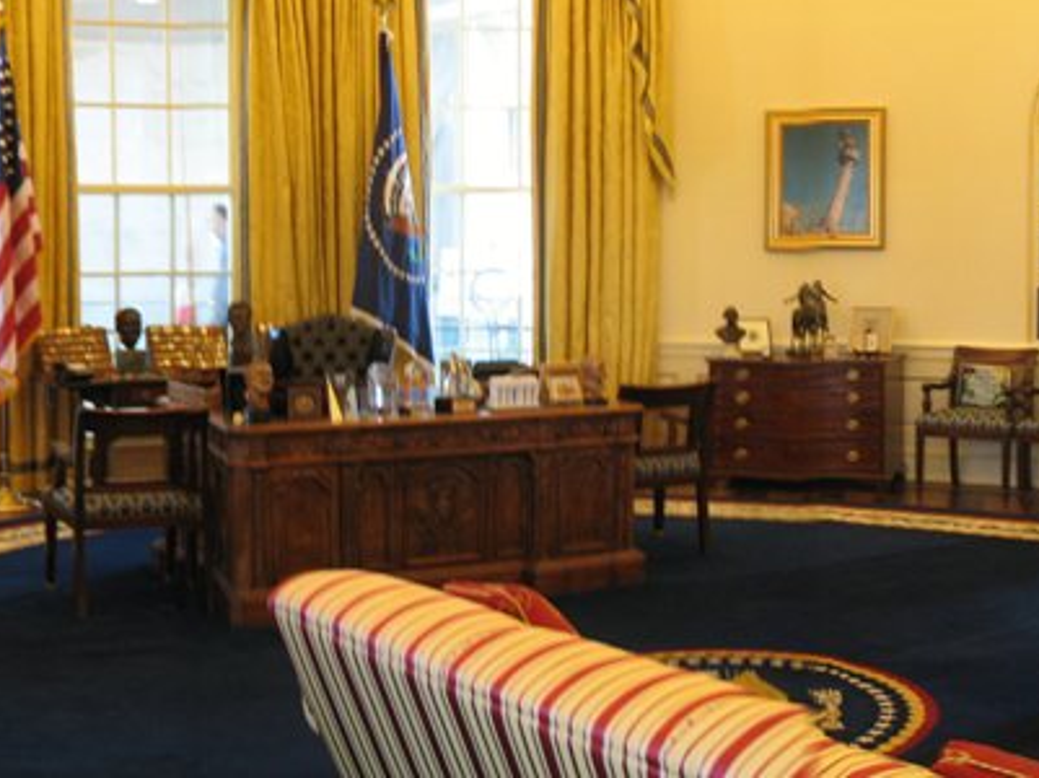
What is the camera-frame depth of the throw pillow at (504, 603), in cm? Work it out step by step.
Opposite edges: (449, 581), (577, 633)
Physical size across the view ≈ 25.0 cm
Size in the image = sqrt((577 - 449)^2 + (633 - 581)^2) = 138 px
Focal length ≈ 2020 px
Distance = focal length * physical size / size in the image = 2020 * 25.0 / 138 = 365.9 cm
